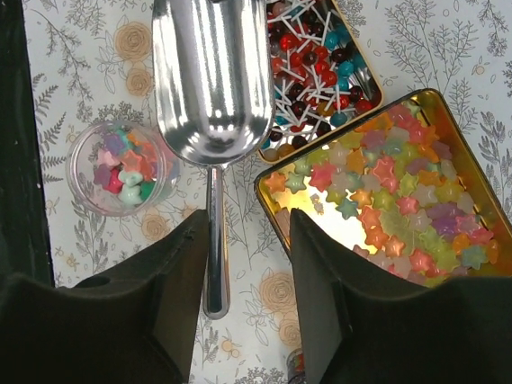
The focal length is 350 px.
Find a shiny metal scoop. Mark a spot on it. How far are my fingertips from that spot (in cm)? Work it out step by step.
Where the fingertips would meet: pixel (249, 217), depth ≈ 14.9 cm
Shiny metal scoop: pixel (214, 100), depth ≈ 16.6 cm
Forward = object depth − fingertip depth = 16.6 − 14.9 = 1.7 cm
Right of the fingertips ≈ -1.6 cm
Down from the fingertips ≈ -5.3 cm
Distance = √(forward² + right² + down²) = √(1.7² + (-1.6)² + (-5.3)²) = 5.8 cm
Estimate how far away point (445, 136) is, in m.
0.308
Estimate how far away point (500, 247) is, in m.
0.309
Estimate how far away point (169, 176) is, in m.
0.329
